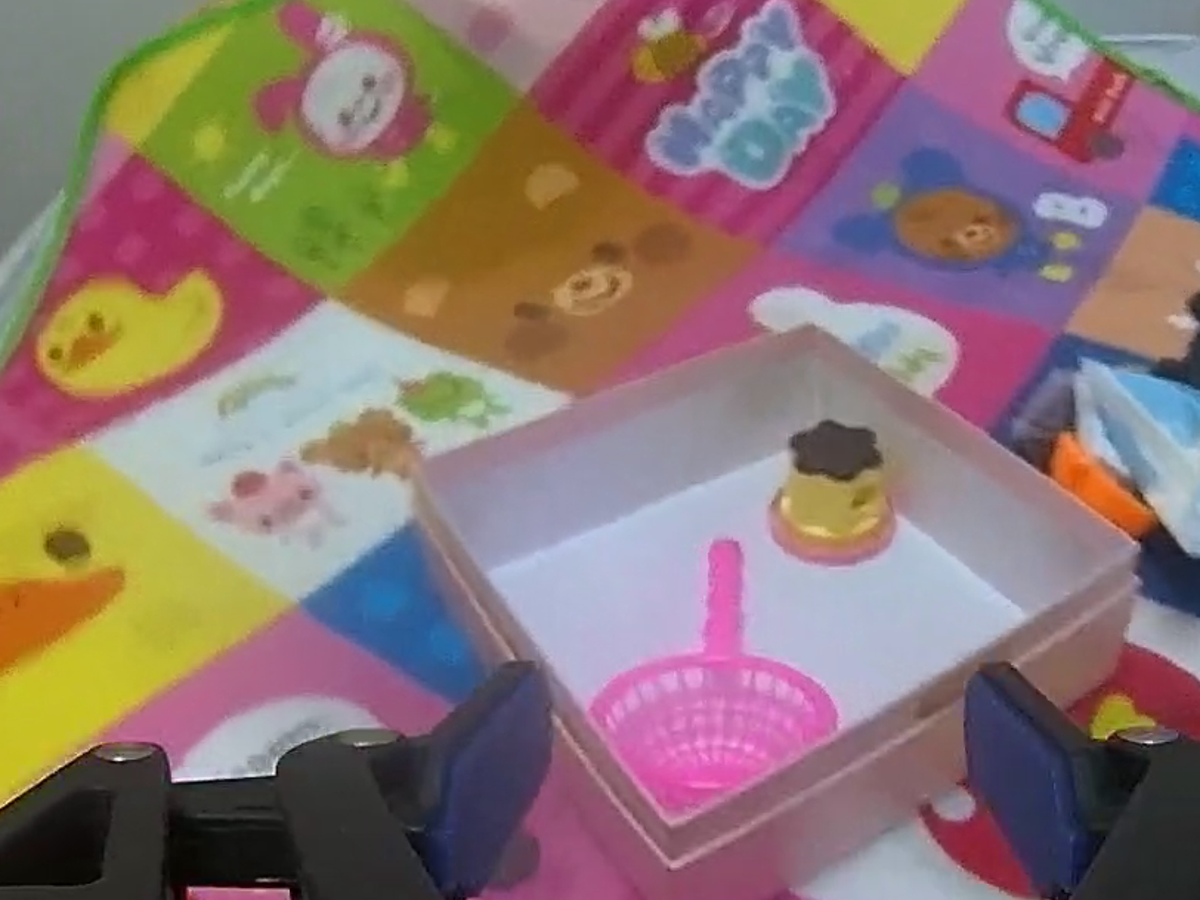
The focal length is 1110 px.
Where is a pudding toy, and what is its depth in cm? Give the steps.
Pixel: (837, 495)
Edge pixels: (832, 420), (832, 562)
Apparent span = 562 - 420 = 142 px
Actual span ~ 6.0 cm
Depth = focal length * actual span / apparent span = 1110 * 6.0 / 142 = 46.9 cm
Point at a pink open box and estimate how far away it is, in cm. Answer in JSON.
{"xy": [1054, 634], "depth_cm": 35.9}
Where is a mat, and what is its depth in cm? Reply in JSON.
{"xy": [14, 566], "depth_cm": 42.0}
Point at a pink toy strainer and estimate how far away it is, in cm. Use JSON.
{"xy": [716, 721], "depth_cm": 36.6}
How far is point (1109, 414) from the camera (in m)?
0.474
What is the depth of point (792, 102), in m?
0.755
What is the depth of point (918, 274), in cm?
68.1
